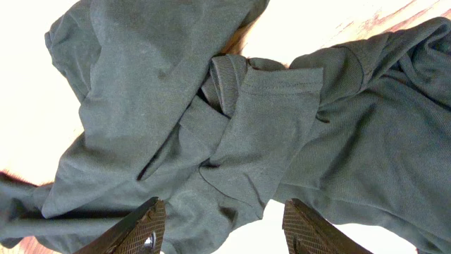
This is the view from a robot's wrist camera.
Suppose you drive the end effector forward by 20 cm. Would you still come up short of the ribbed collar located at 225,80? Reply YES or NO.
NO

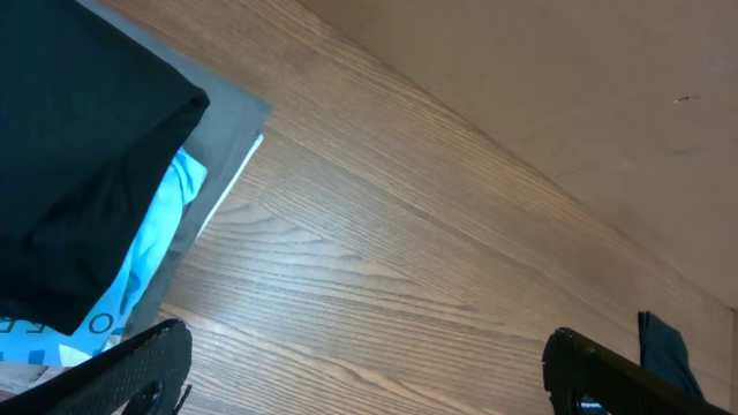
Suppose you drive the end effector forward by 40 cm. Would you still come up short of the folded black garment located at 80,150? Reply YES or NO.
NO

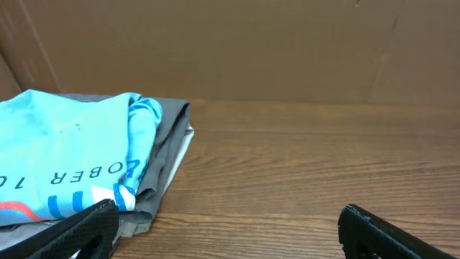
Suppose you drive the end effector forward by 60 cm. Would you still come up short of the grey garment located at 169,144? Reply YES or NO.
NO

